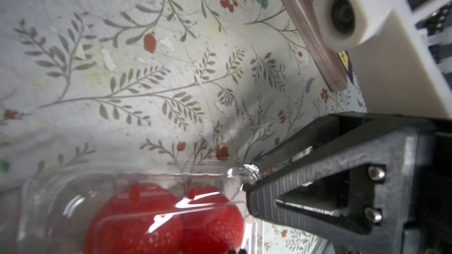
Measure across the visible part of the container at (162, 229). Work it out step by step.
Real size ≈ 14.8 cm
Edges: (16, 243), (262, 243)
Apparent size = 262 − 16 = 246 px
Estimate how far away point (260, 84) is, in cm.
17.2
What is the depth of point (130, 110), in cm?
10.5
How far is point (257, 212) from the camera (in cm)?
9.7
